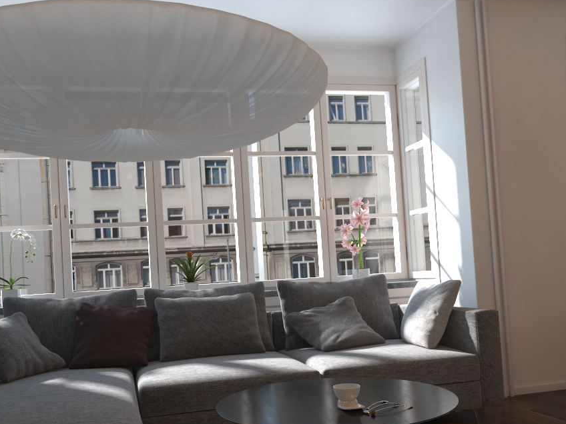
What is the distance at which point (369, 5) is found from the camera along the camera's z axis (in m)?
4.31

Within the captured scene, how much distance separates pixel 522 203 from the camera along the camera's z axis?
4.24m

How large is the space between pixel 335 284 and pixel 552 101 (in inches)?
81.0

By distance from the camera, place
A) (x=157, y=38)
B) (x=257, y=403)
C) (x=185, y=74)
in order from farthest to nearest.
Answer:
(x=257, y=403) > (x=185, y=74) > (x=157, y=38)

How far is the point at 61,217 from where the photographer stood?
14.1 feet

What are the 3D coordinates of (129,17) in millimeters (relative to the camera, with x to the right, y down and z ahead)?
(-386, -489, 1508)

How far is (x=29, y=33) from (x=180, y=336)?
239cm

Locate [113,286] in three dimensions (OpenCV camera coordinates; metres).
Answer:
(-16.90, 7.39, 57.78)

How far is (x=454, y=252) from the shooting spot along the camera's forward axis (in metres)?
4.32

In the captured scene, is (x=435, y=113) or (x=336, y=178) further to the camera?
(x=336, y=178)

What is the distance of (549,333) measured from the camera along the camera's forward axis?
13.7ft

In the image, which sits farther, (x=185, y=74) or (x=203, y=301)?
(x=203, y=301)

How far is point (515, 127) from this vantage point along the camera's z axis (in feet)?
14.1

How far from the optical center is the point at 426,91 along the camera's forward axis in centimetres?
465

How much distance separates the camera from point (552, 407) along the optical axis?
12.0 ft

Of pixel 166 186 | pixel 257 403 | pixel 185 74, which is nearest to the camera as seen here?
pixel 185 74

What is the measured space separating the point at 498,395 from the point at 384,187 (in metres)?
51.5

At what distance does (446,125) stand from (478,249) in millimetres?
951

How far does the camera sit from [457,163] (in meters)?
4.27

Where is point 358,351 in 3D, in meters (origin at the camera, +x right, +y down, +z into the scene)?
(0.45, 0.84, 3.51)

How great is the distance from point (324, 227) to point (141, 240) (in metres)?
55.5

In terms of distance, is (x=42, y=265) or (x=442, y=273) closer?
(x=442, y=273)

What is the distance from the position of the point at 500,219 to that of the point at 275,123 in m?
2.50
